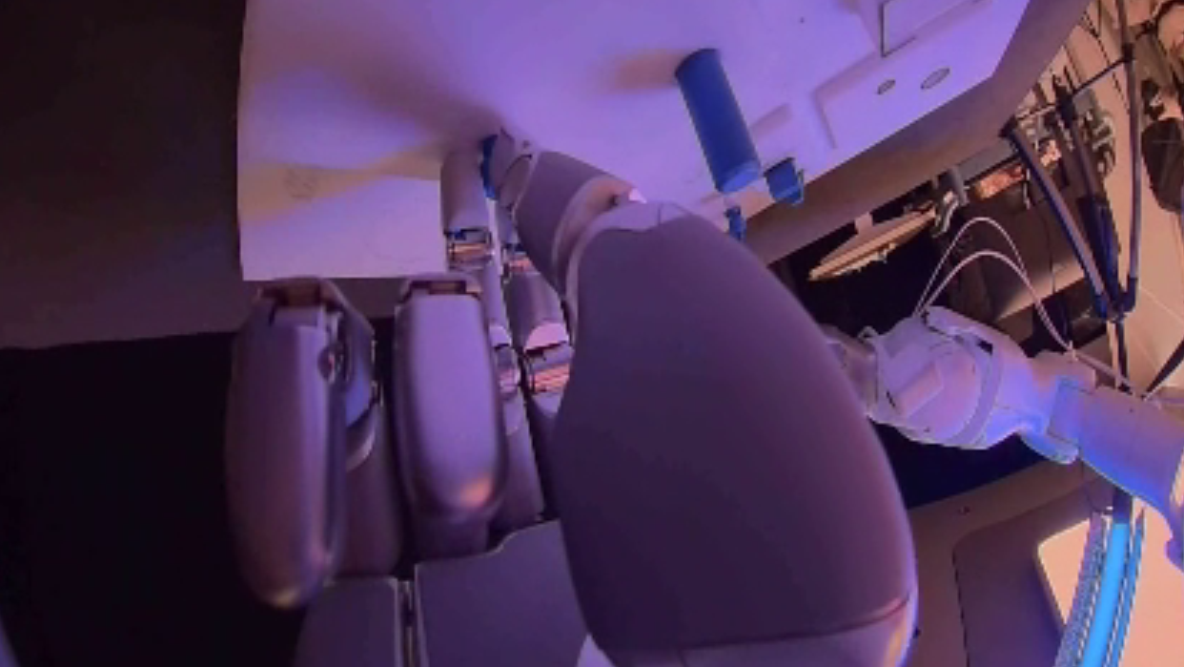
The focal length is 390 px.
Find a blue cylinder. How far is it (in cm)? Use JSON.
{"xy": [722, 133], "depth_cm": 11.3}
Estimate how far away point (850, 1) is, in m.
0.12
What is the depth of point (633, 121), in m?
0.16
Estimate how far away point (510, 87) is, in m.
0.12
